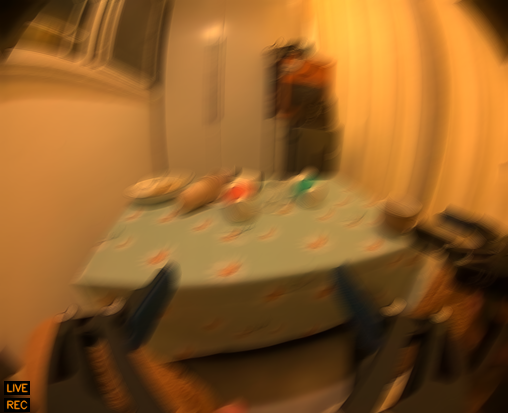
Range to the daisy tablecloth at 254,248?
36.4cm
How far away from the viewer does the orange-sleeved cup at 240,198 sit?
44.1cm
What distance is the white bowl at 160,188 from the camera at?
55.7cm
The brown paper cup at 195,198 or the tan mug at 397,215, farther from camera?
the brown paper cup
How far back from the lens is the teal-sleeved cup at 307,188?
53.9cm
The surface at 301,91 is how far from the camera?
135.9cm
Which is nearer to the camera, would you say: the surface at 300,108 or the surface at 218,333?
the surface at 218,333
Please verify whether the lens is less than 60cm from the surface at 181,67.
no
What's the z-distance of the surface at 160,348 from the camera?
31.8cm
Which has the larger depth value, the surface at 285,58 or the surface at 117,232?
the surface at 285,58
